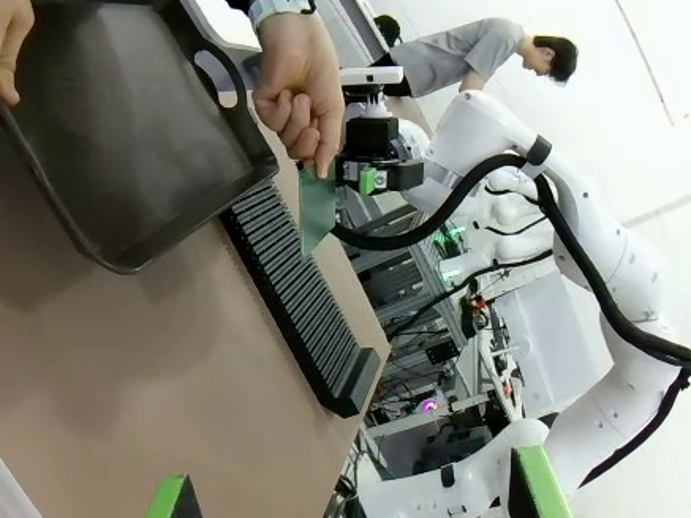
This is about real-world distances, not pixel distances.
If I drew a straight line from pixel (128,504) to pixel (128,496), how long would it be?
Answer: 0.7 cm
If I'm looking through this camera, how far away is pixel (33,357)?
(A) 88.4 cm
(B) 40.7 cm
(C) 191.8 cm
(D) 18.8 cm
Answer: (B) 40.7 cm
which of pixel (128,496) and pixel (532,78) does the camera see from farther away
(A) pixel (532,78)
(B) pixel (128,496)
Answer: (A) pixel (532,78)
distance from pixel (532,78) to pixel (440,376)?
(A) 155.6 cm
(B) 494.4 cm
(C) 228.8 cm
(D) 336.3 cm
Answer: (C) 228.8 cm
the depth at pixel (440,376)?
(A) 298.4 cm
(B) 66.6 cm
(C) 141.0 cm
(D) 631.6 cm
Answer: (A) 298.4 cm
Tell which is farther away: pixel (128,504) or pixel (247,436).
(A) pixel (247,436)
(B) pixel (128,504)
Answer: (A) pixel (247,436)
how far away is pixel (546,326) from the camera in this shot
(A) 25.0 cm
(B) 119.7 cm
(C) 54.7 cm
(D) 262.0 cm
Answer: (D) 262.0 cm
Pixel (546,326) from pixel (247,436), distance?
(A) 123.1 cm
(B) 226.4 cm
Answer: (B) 226.4 cm
